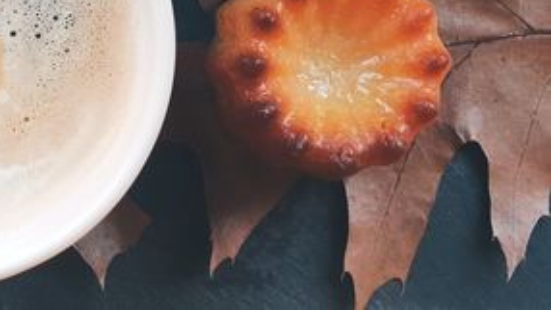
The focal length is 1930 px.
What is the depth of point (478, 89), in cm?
39.4
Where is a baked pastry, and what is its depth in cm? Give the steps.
Location: (328, 62)
Endpoints: (214, 41), (440, 85)
Apparent size = √((440 - 214)² + (85 - 41)²) = 230 px
Actual size ≈ 4.5 cm
Distance = focal length × actual size / apparent size = 1930 × 4.5 / 230 = 37.8 cm
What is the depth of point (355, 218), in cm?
39.0
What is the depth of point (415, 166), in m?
0.391
